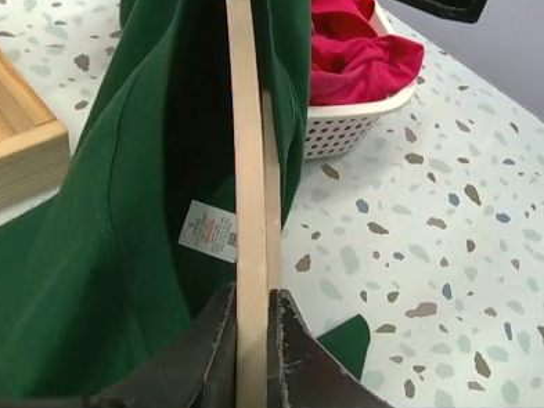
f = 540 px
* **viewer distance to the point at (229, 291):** 138 millimeters
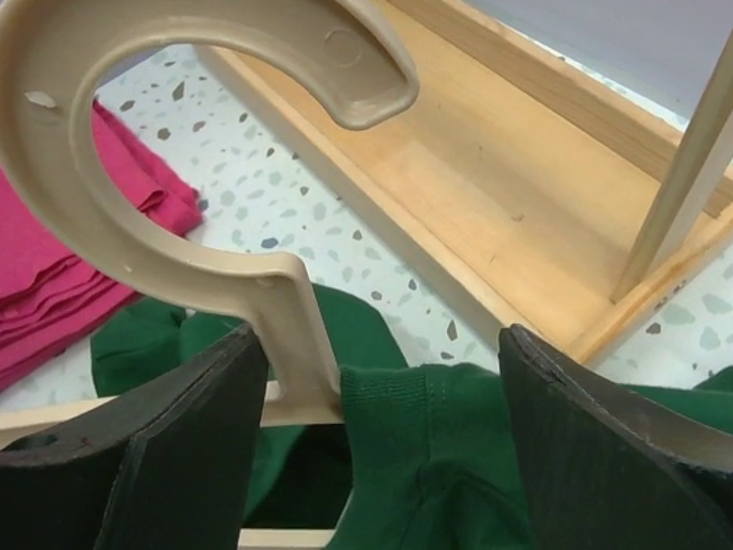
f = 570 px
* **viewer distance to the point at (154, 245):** 124 millimeters
